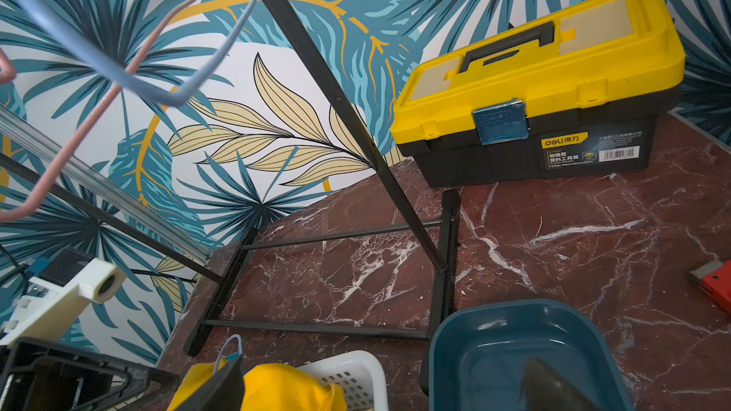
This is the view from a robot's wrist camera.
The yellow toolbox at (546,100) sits 37.2 cm from the gripper's fingertips.
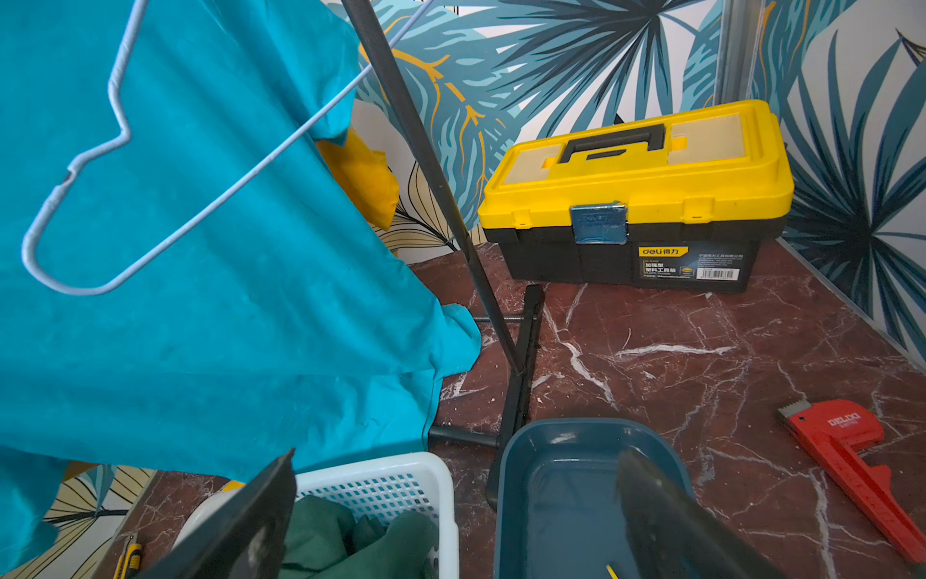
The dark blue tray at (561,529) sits 31.8 cm from the gripper's fingertips.
